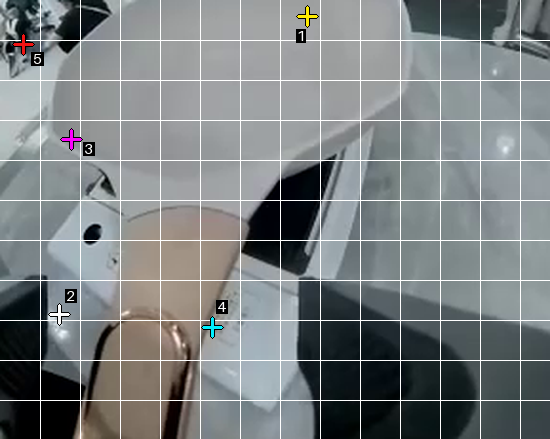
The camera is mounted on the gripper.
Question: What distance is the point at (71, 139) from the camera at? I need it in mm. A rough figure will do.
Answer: 168

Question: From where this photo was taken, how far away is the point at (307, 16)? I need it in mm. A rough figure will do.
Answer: 257

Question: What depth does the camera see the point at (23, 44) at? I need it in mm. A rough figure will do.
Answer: 2866

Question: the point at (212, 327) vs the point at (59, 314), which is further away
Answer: point at (59, 314)

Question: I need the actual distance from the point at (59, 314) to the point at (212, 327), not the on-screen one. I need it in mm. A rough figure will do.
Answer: 226

